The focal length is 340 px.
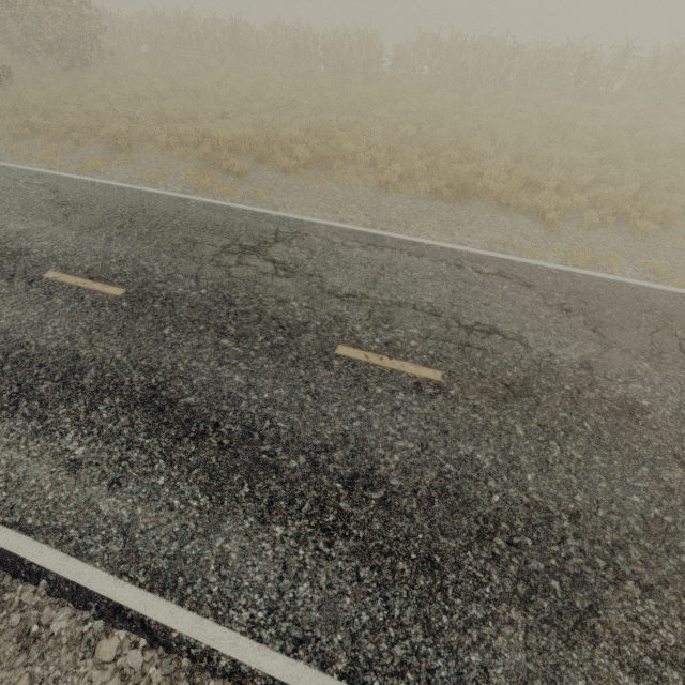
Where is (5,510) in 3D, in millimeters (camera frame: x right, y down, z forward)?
(-3910, 1946, 3979)

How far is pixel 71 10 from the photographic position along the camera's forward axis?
1452cm

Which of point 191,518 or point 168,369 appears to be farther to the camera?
point 168,369

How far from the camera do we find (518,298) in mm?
6297

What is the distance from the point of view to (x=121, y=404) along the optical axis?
4.79 metres

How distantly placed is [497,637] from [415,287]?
16.4 ft

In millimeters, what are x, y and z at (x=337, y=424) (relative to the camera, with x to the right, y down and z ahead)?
(-65, 1099, 4598)

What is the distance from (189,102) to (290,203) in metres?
8.28

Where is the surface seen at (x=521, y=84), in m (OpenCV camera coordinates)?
(7.85, -11.31, 14.99)

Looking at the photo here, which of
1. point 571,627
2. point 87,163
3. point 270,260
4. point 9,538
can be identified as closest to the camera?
point 571,627

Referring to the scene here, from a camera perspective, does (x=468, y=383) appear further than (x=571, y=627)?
Yes

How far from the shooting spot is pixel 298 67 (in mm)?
16297

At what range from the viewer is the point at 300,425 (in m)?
4.59

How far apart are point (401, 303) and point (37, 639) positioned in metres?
6.10

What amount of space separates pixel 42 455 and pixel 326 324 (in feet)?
13.8

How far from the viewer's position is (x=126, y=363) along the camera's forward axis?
521 cm

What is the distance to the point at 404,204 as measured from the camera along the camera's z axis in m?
8.90

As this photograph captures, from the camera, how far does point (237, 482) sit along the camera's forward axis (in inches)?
163

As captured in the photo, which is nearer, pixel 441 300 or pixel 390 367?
pixel 390 367

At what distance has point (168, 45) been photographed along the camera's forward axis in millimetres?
18547

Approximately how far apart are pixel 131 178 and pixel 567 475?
1207 cm

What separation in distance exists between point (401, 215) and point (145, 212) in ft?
20.3

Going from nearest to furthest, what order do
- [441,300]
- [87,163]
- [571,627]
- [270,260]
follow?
[571,627], [441,300], [270,260], [87,163]
